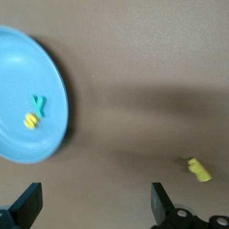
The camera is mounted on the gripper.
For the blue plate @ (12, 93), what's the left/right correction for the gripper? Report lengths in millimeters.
Should be 140mm left.
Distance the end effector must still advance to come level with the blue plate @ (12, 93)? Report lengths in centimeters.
12.9cm more.
